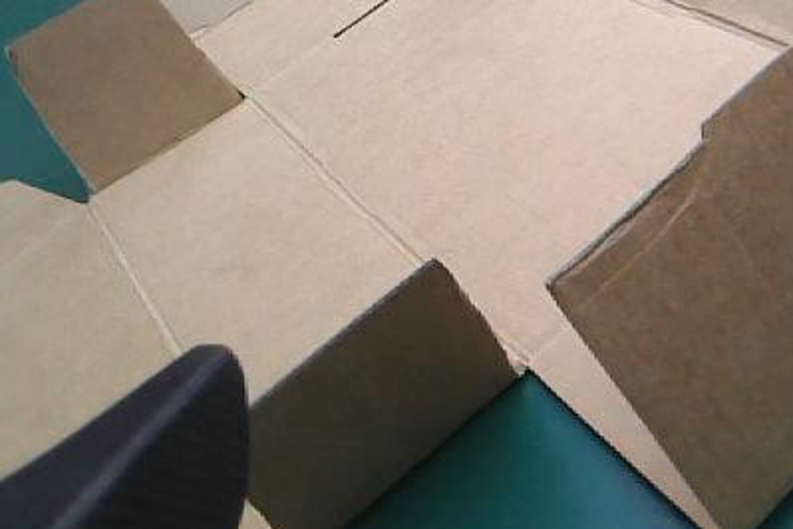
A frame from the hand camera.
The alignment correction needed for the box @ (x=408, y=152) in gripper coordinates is 5.6 cm left and 8.8 cm down.
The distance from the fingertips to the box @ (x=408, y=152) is 34.9 cm.
